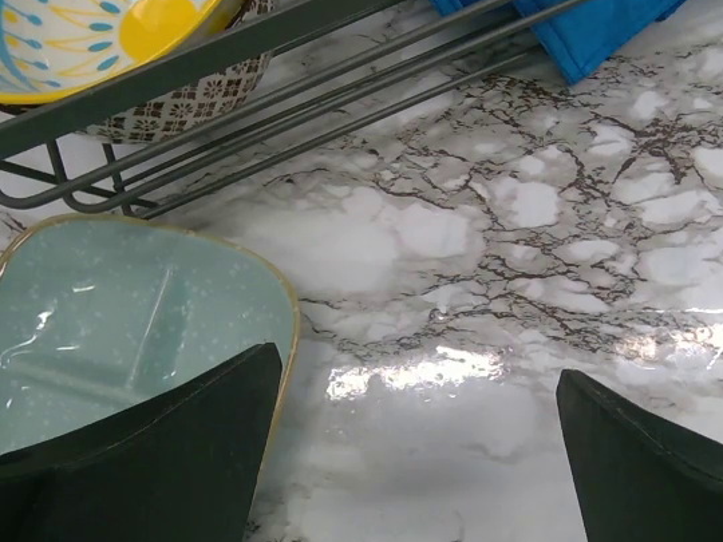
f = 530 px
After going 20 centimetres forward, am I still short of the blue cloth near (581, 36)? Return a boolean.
false
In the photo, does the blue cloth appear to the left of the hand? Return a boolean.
false
